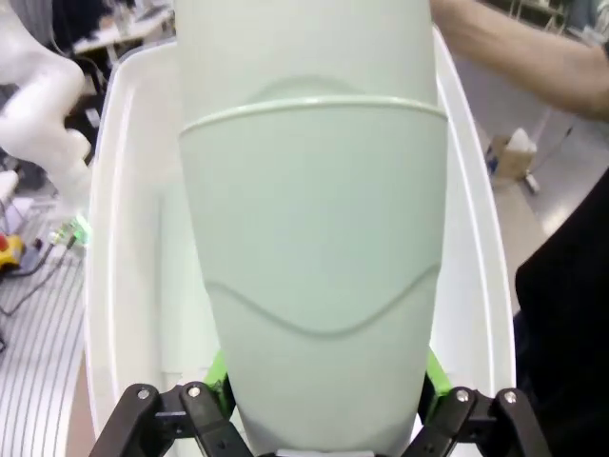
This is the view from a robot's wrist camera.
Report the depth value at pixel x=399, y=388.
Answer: 8.4 centimeters
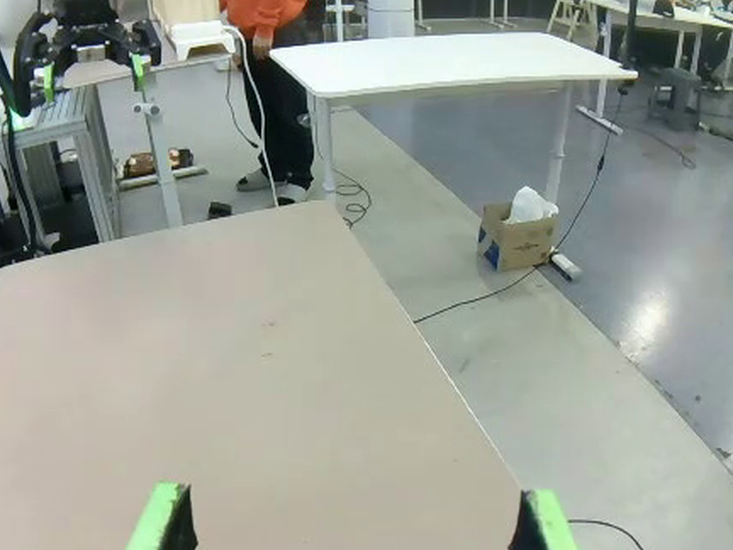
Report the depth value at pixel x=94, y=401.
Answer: 71.1 centimeters
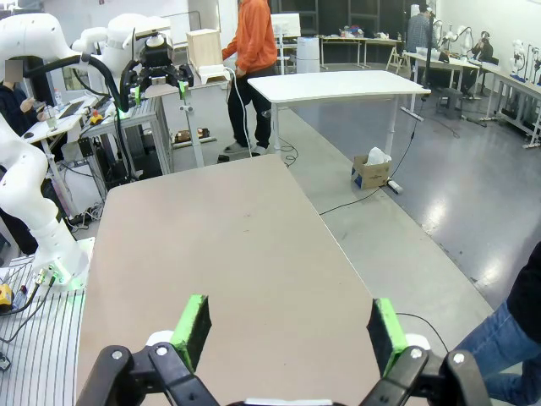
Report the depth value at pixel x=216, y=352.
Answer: 50.5 centimeters
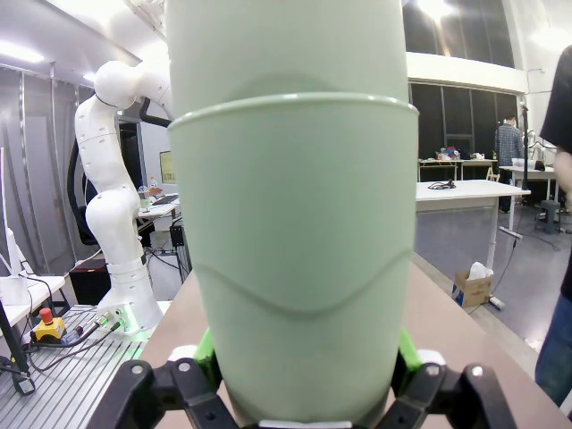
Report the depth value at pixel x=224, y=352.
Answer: 8.8 centimeters
